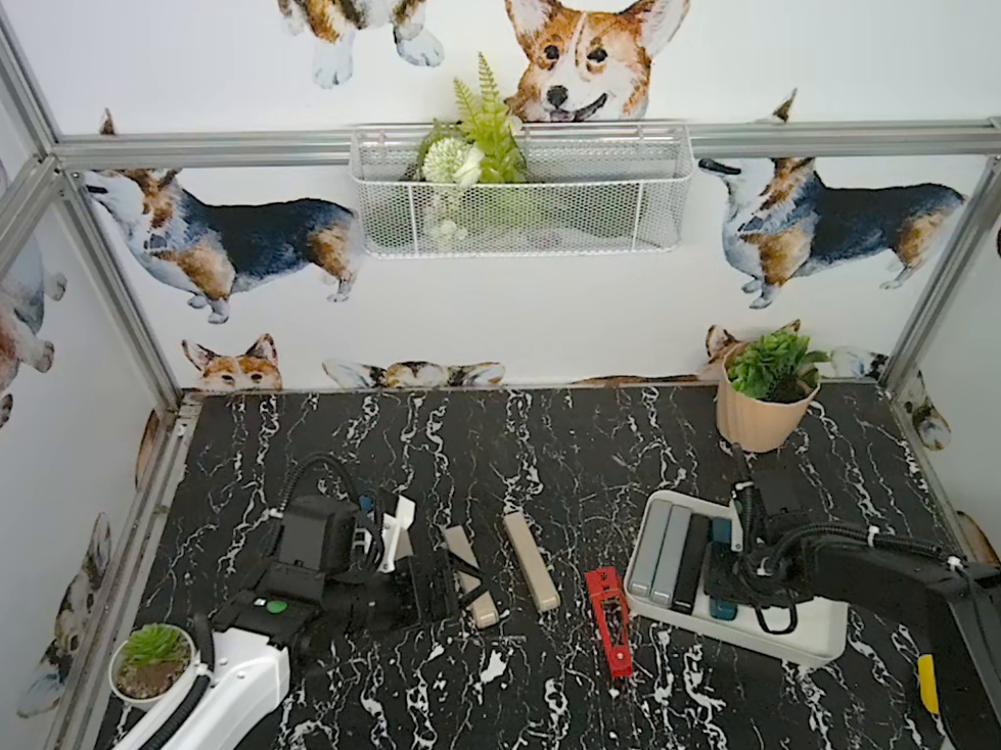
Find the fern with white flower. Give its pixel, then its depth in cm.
(467, 149), 84.0 cm
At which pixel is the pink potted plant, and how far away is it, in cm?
(769, 381), 106.8 cm
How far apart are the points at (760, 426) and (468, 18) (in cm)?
65.0
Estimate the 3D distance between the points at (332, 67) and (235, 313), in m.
0.413
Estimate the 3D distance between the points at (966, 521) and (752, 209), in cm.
55.2
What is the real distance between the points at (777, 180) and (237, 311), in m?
0.789
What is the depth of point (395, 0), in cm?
84.2
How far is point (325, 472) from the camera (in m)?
1.136
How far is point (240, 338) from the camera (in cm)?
118.9
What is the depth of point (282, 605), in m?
0.617
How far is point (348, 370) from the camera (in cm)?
125.9
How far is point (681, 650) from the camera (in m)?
0.951
